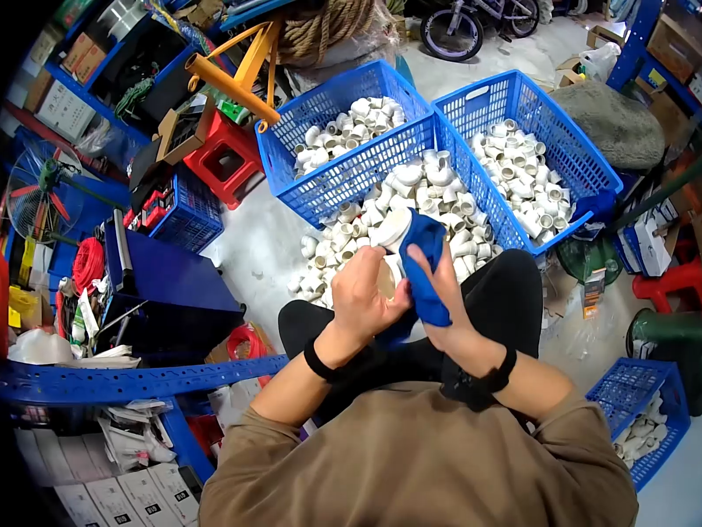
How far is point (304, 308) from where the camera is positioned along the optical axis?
732mm

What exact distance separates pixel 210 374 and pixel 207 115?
1229 millimetres

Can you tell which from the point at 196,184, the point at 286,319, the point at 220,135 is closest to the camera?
the point at 286,319

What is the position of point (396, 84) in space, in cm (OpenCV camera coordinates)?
(18.3, -83.0, 104.5)

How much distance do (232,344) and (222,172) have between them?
1.266 m

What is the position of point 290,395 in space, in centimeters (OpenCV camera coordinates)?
(-9.3, 19.1, 35.5)

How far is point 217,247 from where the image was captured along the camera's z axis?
156.9cm

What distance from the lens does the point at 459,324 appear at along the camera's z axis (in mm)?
281

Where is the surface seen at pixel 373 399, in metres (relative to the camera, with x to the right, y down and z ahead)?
(0.032, 0.225, 0.409)

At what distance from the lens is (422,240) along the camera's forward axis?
0.311 m

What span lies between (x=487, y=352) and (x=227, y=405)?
2.710 ft

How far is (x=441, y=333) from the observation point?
0.942 ft

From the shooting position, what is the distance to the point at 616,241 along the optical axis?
0.872m

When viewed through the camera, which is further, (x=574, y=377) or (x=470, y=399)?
(x=574, y=377)

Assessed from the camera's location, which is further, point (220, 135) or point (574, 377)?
point (220, 135)

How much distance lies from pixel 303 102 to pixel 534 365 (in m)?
1.355

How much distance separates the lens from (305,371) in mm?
361

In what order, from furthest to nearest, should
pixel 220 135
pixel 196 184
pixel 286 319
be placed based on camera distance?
pixel 196 184, pixel 220 135, pixel 286 319

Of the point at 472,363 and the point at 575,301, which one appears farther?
the point at 575,301

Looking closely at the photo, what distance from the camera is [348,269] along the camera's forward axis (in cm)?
32.3

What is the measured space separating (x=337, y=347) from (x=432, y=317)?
0.141 metres

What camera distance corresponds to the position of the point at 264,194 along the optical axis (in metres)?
1.489

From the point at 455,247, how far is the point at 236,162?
1.668 metres
